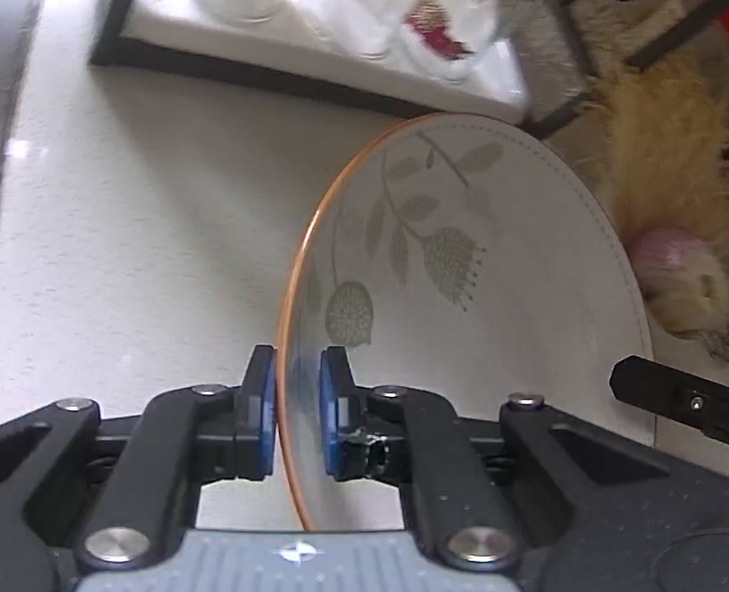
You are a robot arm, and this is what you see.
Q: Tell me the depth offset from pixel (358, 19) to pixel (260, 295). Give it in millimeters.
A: -74 millimeters
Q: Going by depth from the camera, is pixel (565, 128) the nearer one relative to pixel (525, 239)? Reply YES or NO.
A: NO
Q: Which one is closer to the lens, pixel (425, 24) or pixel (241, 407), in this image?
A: pixel (241, 407)
